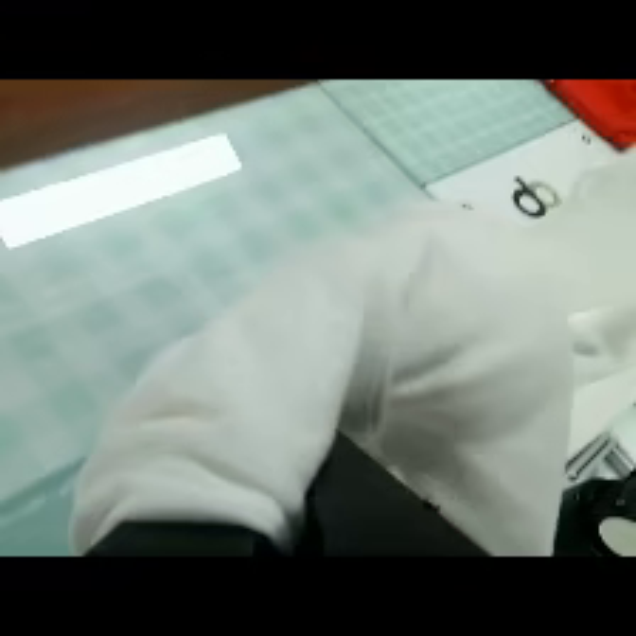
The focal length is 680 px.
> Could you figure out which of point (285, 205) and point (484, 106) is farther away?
point (484, 106)
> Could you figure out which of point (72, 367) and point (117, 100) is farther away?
point (117, 100)
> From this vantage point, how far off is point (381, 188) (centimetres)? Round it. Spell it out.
ninety-nine centimetres
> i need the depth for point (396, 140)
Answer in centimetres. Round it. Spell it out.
one hundred three centimetres
